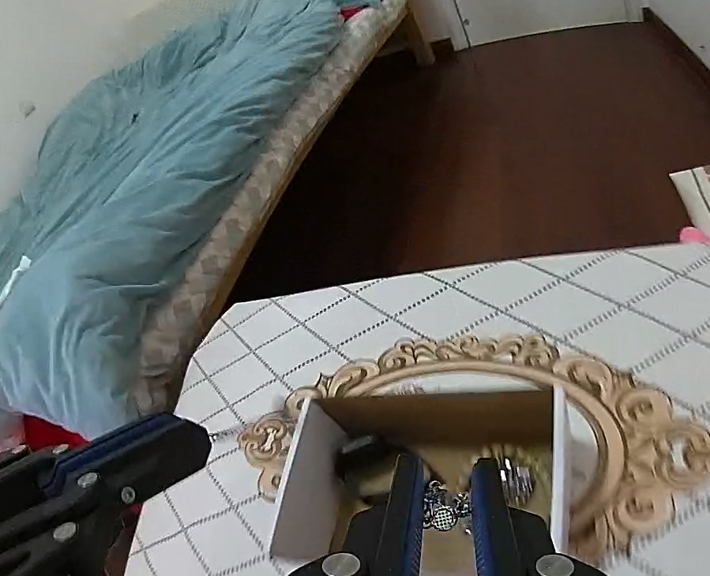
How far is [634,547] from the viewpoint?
0.23 meters

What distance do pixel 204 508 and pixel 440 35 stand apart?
7.590 feet

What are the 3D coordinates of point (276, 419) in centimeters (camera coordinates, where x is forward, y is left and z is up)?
(44.0, 7.5, -12.0)

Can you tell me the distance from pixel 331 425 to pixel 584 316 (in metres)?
0.22

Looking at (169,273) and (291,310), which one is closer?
(291,310)

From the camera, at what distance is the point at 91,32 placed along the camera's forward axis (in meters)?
2.28

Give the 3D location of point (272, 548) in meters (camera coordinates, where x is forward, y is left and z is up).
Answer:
(0.273, 0.058, -0.161)

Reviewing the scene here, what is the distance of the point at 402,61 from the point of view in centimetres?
224.9

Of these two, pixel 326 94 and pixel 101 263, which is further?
pixel 326 94

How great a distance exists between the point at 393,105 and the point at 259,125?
119.1 centimetres

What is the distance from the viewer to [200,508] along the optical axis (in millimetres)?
408

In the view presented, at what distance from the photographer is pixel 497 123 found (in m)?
1.51

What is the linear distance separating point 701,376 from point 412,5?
2258mm

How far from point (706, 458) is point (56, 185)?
1.87 m

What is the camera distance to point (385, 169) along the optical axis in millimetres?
1582

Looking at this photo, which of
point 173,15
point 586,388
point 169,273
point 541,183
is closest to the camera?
point 586,388

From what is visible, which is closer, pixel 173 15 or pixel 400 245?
pixel 400 245

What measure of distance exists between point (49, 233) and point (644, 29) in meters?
2.35

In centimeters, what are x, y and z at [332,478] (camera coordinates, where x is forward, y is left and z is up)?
(34.2, 2.0, -14.0)

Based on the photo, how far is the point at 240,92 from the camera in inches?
35.61

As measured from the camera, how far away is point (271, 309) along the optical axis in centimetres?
55.6

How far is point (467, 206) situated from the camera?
4.158 ft

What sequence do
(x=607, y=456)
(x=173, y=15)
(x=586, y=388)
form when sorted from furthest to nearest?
(x=173, y=15), (x=586, y=388), (x=607, y=456)
